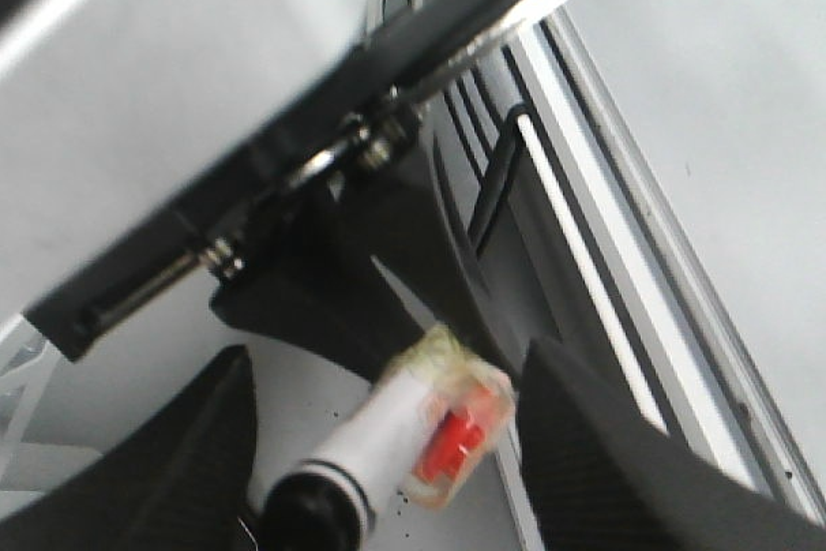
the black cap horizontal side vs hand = left
